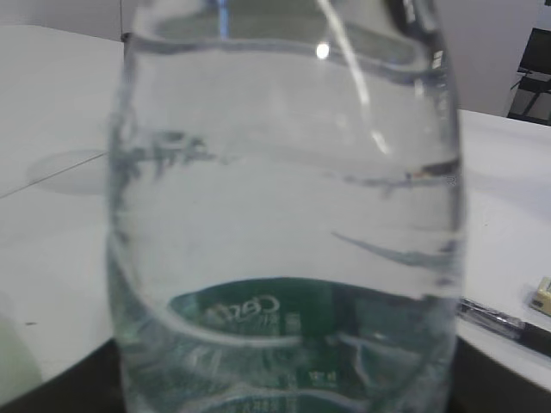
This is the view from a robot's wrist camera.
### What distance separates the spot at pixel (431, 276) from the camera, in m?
about 0.253 m

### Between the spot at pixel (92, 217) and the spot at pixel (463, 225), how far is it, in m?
about 0.257 m

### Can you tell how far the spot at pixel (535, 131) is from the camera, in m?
about 0.589 m

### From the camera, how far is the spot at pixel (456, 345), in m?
about 0.081 m

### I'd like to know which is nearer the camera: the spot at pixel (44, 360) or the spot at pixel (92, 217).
the spot at pixel (44, 360)

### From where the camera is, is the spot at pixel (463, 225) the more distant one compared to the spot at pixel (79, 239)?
yes

